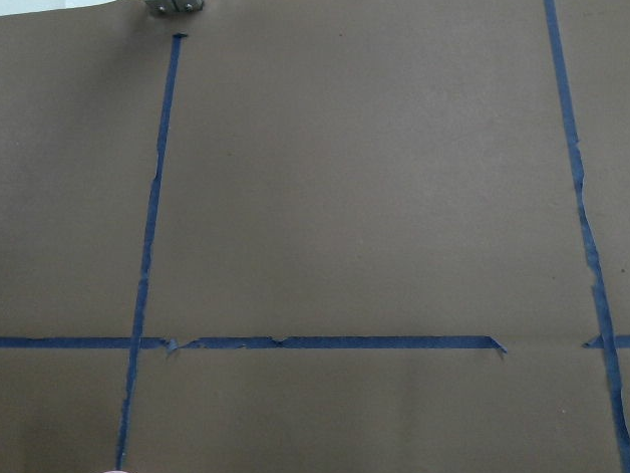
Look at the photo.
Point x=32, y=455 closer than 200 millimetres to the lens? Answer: No.
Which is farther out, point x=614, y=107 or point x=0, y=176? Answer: Point x=0, y=176.
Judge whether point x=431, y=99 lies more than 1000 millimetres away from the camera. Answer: No.
